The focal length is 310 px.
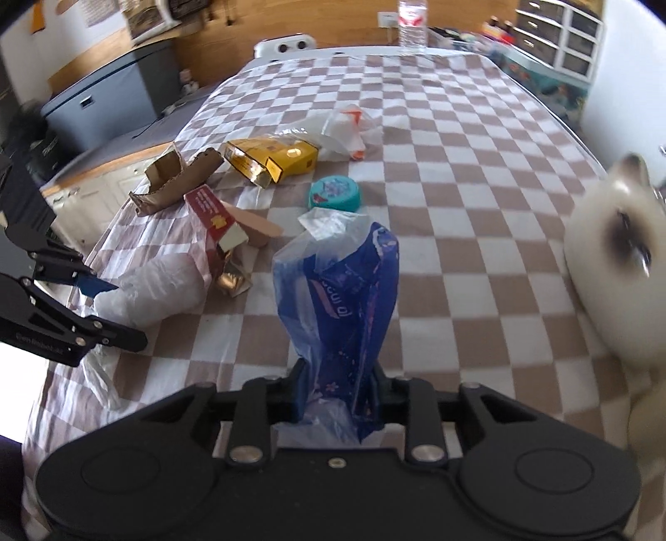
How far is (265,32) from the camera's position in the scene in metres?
1.050

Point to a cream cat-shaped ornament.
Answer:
[612, 258]

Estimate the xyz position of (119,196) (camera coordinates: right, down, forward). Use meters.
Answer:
(-1.059, -0.448, 1.170)

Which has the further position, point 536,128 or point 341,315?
point 536,128

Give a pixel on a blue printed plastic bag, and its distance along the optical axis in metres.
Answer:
(341, 291), 0.119 metres

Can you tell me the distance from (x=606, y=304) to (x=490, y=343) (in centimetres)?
10.7

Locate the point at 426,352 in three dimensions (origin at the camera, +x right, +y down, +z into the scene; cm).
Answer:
(5.8, 4.2, 19.9)

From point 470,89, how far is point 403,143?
28.8 cm

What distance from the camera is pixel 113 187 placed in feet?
3.650

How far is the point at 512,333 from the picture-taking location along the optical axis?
20.0 centimetres

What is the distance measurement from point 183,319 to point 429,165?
29.4cm

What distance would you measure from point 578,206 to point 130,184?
60.39 inches

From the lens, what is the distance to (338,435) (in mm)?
117

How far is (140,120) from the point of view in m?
1.040

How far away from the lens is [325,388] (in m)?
0.121

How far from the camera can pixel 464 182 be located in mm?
297

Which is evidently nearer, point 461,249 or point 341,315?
point 341,315

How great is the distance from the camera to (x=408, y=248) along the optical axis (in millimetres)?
251

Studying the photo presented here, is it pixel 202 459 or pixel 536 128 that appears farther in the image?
pixel 536 128
